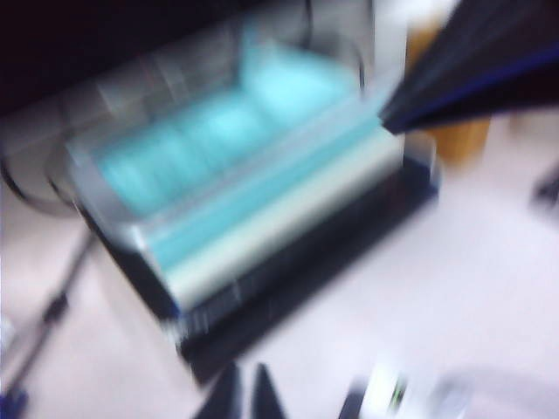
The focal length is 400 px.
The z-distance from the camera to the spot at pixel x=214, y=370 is 29.0 centimetres.
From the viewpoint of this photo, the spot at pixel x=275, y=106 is 39.2 centimetres away.
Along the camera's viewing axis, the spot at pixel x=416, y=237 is 38.7 centimetres out.
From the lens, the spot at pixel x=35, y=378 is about 32.4 centimetres away.
